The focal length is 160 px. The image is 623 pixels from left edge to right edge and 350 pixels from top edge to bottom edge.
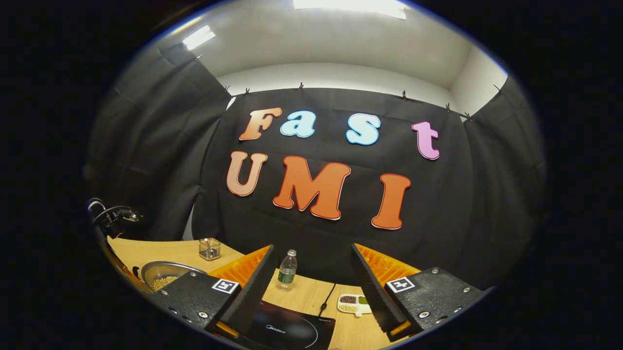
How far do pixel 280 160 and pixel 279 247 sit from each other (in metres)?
0.530

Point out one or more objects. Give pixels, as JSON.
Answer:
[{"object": "pot", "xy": [163, 276]}, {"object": "cooktop", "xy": [287, 333]}, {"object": "power cord", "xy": [324, 304]}]

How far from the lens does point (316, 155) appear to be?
795 millimetres

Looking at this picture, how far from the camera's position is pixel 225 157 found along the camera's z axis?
0.958 meters

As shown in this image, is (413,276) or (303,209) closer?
(413,276)

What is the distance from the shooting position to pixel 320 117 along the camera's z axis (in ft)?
2.703

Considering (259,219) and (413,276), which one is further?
(259,219)

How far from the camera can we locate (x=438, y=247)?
1.893 ft

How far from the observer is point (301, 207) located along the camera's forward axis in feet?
2.543

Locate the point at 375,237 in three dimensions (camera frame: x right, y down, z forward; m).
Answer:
(0.311, 0.249, 0.671)

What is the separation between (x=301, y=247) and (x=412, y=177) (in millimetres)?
677

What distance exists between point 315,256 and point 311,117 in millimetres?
852

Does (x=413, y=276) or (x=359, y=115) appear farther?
(x=359, y=115)

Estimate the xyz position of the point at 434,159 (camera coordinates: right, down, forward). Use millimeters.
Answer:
(667, -184, 645)

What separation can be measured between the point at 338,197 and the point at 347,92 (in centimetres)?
74.6

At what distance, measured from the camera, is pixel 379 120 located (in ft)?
2.427

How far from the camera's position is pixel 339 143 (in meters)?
0.774

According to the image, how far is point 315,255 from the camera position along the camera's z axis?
727 millimetres
